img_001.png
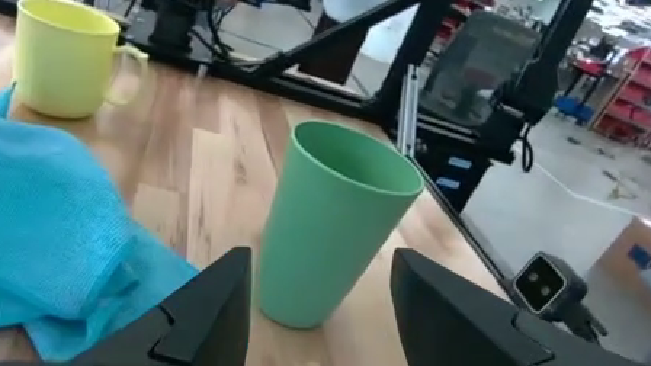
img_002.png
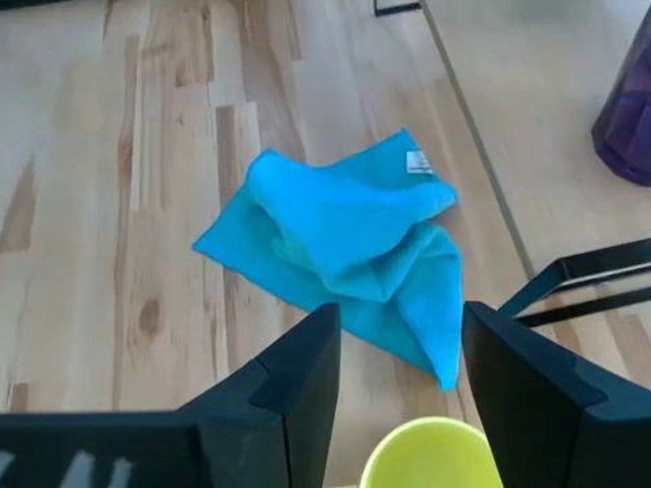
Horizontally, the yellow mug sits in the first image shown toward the left.
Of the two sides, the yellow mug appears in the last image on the right.
